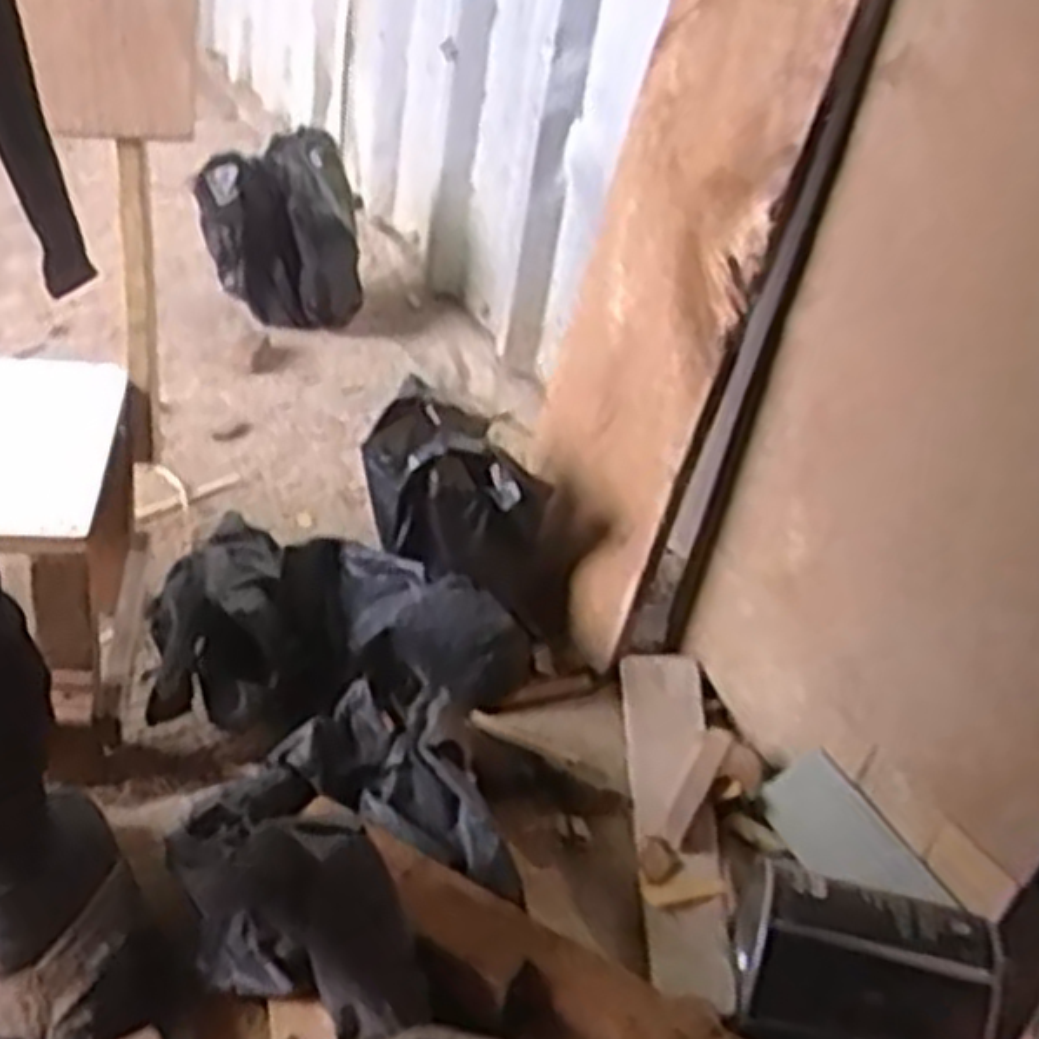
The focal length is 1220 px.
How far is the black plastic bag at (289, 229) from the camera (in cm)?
157.5
